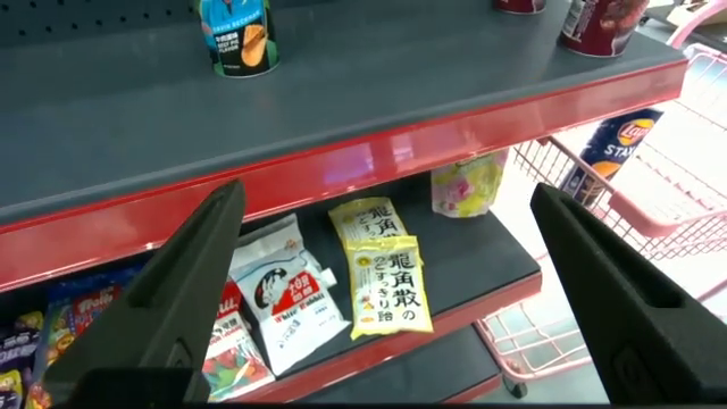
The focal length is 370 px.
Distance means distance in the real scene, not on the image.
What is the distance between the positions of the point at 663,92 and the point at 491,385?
2.649 feet

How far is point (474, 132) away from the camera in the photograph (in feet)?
1.046

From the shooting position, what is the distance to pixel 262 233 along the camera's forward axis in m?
0.698

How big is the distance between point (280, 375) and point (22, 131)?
0.433 metres

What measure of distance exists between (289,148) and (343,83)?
100 mm

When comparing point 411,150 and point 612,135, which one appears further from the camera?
point 612,135

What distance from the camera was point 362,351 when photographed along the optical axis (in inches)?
23.34

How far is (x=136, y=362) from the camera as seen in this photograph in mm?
64

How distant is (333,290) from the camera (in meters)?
0.647

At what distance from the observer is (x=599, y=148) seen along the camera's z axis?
0.598m

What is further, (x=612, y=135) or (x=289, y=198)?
(x=612, y=135)

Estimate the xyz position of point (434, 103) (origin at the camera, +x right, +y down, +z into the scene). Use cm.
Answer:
(6.1, -9.0, 30.7)

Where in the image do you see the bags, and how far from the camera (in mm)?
[381,283], 639 mm

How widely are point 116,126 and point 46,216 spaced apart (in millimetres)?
96

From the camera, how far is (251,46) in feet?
1.095

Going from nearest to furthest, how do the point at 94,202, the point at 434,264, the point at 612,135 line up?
1. the point at 94,202
2. the point at 612,135
3. the point at 434,264

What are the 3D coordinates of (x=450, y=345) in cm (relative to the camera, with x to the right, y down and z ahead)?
(23.5, 35.2, 98.1)

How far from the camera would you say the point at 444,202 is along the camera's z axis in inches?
29.76
